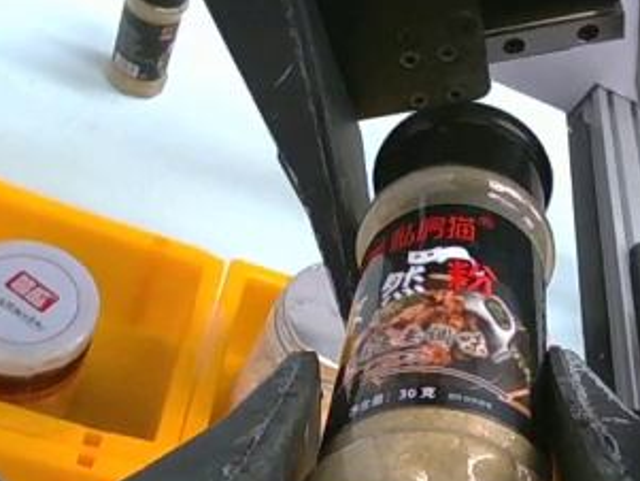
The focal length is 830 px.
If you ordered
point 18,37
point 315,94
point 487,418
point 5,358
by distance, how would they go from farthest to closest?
1. point 18,37
2. point 5,358
3. point 315,94
4. point 487,418

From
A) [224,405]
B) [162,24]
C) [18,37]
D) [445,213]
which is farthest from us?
[18,37]

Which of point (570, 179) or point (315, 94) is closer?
point (315, 94)

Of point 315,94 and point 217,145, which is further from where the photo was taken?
point 217,145

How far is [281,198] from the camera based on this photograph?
589mm

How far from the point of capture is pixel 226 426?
107mm

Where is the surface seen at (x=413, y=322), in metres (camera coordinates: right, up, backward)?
(0.014, -0.013, -0.127)

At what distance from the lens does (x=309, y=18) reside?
182mm

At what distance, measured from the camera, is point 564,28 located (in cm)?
19.4

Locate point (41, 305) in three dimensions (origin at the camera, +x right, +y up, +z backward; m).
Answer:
(-0.117, -0.028, -0.372)

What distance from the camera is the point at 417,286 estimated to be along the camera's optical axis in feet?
0.438

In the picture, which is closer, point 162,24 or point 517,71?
point 162,24

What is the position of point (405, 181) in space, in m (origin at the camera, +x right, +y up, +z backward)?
(0.017, 0.011, -0.161)

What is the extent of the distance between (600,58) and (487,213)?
2.398 ft

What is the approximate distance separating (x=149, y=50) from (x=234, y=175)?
3.83 inches

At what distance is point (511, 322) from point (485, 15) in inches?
3.82

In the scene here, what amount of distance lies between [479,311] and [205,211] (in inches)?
17.46

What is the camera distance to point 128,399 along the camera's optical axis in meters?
0.457

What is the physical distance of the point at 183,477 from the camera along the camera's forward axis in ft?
0.297

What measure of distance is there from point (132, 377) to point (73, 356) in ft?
0.313

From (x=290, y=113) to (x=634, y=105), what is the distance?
2.454 ft

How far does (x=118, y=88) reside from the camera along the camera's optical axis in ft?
1.954

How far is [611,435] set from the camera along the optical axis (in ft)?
0.316
